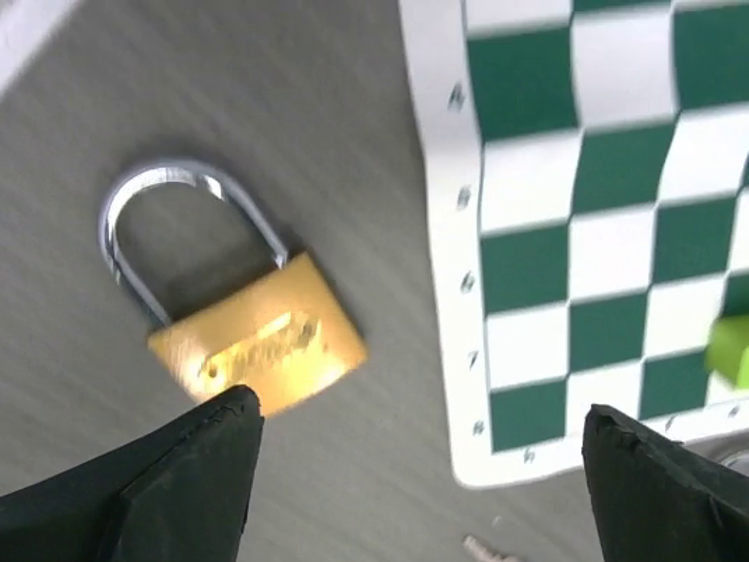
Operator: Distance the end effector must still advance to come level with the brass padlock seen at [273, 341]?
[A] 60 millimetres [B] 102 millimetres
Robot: [A]
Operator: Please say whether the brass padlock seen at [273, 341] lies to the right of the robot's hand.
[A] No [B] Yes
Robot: [A]
